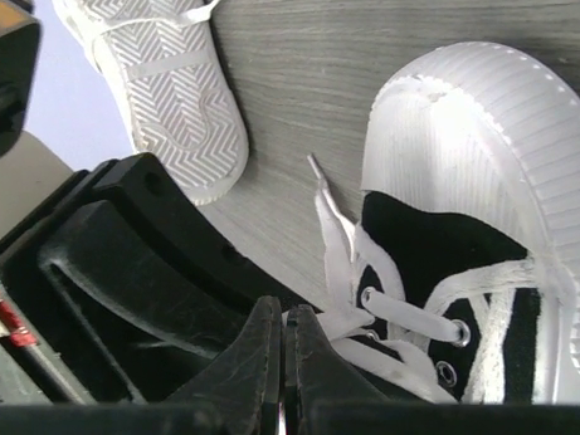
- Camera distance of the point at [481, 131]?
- 5.9 in from the camera.
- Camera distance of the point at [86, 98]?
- 27.3 in from the camera.
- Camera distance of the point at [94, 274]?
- 5.1 in from the camera.
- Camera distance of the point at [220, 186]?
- 14.9 in from the camera.
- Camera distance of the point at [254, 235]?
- 16.5 in from the camera.
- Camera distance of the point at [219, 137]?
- 14.7 in from the camera.
